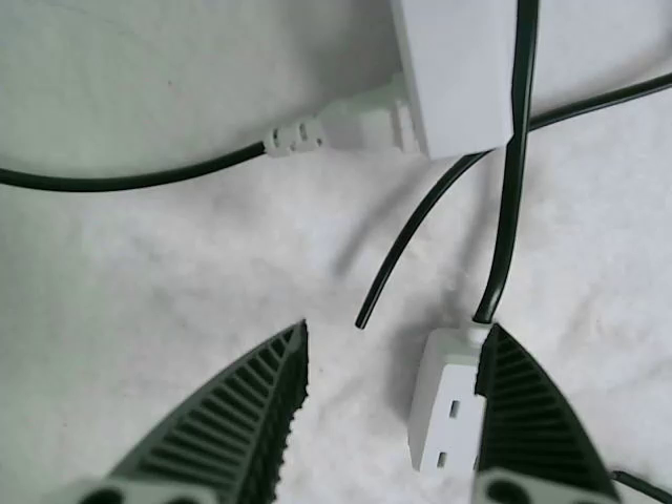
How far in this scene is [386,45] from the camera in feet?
0.411

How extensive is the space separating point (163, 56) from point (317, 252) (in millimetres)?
70

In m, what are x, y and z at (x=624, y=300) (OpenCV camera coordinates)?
(0.095, 0.017, 0.154)

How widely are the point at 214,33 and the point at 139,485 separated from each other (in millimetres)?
108

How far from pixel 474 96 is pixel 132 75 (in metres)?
0.089

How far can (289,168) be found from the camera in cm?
13.7

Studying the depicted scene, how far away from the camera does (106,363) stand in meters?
0.171

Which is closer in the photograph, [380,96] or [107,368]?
[380,96]

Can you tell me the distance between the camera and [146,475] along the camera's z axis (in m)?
0.080

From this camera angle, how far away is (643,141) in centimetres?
13.2

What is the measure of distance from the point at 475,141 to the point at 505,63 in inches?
0.68

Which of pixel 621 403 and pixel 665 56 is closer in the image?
pixel 665 56

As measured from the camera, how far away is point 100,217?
0.145 meters

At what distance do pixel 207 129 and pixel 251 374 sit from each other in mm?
70

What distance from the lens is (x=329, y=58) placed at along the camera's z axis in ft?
0.417

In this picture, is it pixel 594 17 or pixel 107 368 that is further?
pixel 107 368

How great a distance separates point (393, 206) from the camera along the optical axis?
14.2 centimetres

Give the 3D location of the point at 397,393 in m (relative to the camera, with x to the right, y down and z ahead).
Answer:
(0.025, 0.053, 0.173)

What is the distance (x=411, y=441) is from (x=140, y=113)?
14.4cm

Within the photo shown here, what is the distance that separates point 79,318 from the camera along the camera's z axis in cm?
16.2

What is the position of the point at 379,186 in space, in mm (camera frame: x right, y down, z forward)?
(15, -18, 139)
